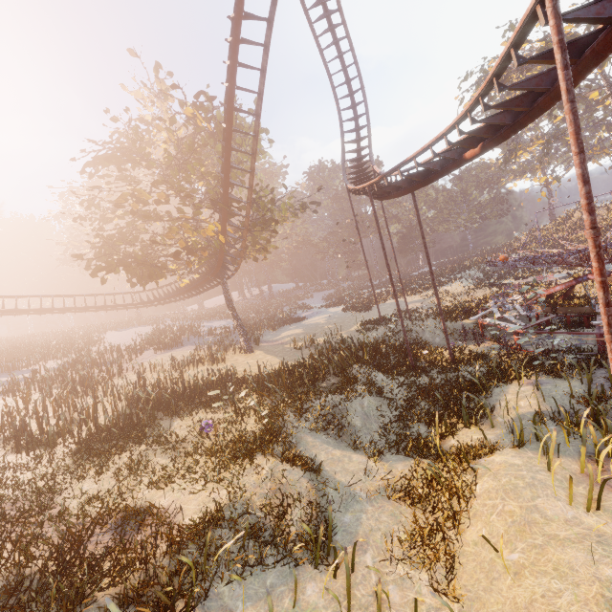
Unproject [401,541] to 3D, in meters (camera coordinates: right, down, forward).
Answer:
(2.18, 5.40, 7.00)

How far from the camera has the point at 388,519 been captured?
25.3ft

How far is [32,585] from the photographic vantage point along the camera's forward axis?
6.14 metres

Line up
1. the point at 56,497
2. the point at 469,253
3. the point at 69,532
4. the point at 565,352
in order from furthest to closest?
1. the point at 469,253
2. the point at 565,352
3. the point at 56,497
4. the point at 69,532

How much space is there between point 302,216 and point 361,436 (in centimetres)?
7250

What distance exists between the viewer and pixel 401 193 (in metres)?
14.1

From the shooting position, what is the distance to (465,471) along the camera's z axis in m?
8.09

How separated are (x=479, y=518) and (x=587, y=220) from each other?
6428mm

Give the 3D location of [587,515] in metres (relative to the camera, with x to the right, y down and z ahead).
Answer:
(5.48, 4.08, 5.95)

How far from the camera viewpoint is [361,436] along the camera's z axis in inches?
435

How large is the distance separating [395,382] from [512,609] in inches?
351

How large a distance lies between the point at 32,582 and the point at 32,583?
3cm

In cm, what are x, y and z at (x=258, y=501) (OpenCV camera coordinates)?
(-123, 509, 797)

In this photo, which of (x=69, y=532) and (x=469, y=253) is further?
(x=469, y=253)

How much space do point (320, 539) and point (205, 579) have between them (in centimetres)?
231

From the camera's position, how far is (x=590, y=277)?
654 inches

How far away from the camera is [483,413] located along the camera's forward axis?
11117 mm

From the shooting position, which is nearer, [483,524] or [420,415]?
[483,524]

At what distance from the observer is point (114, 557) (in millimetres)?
6988

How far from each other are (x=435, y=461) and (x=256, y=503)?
17.5ft

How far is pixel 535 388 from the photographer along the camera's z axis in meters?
11.3

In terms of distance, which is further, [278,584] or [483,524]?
[483,524]

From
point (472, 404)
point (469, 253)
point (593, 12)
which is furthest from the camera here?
point (469, 253)
